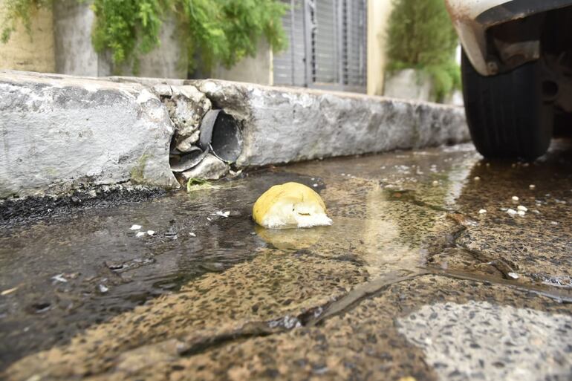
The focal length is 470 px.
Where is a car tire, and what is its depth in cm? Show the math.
Location: (507, 111)
Endpoints: (463, 52), (538, 156)
Apparent size = √((538 - 463)² + (156 - 52)²) = 128 px
Actual size ≈ 27.0 cm
Distance = focal length · actual size / apparent size = 470 · 27.0 / 128 = 99.1 cm
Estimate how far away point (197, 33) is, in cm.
105.4
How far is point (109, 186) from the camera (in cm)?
76.1
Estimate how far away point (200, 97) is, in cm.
89.7
